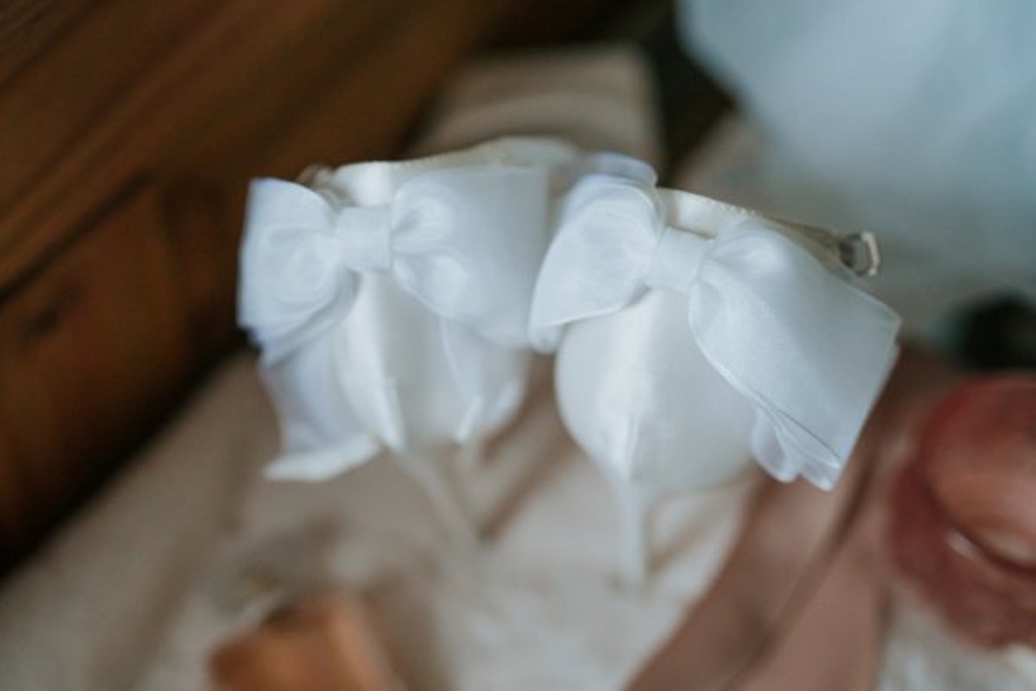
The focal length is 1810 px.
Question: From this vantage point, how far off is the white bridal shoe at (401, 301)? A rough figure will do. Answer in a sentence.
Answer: The scene depth at the white bridal shoe at (401, 301) is 51 cm.

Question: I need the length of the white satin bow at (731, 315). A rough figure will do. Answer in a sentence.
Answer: End to end, the white satin bow at (731, 315) spans about 9 cm.

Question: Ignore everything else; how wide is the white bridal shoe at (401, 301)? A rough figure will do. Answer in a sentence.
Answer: The white bridal shoe at (401, 301) is approximately 10 cm in width.

